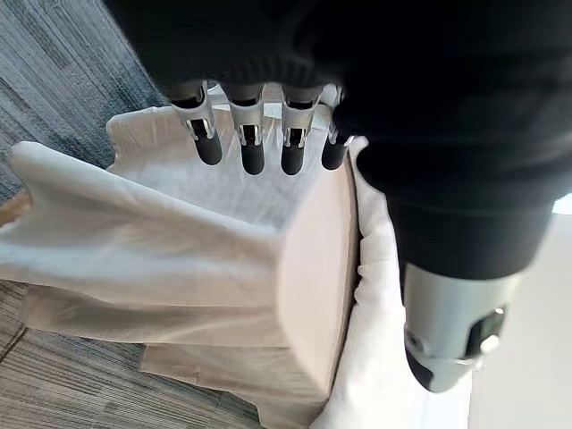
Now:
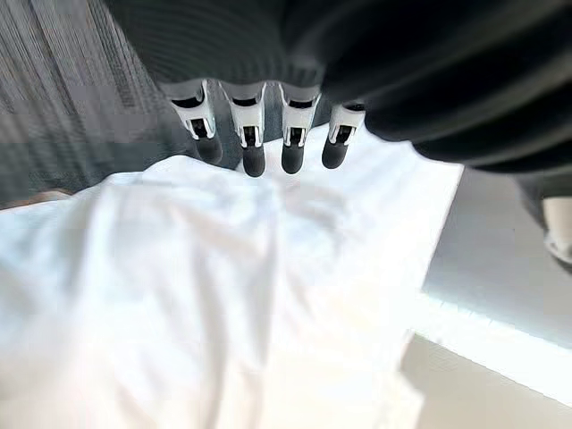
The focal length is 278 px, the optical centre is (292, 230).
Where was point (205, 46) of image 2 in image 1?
on the gripper
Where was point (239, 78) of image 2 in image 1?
on the gripper
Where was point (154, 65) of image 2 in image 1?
on the gripper
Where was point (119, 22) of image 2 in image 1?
on the gripper
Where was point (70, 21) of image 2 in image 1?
out of view
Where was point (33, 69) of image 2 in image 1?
out of view
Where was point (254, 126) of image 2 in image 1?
on the gripper
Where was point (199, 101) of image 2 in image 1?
on the gripper
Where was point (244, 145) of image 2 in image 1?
on the gripper
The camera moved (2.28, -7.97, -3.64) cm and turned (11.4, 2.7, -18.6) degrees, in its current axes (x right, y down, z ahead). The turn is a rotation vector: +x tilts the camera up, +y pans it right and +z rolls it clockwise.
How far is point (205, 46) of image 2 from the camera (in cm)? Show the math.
In image 1: it moves with the camera, so can't triangulate
Depth by eye ≈ 7.1 cm
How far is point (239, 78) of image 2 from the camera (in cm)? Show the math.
In image 1: it moves with the camera, so can't triangulate
Depth by eye ≈ 8.5 cm
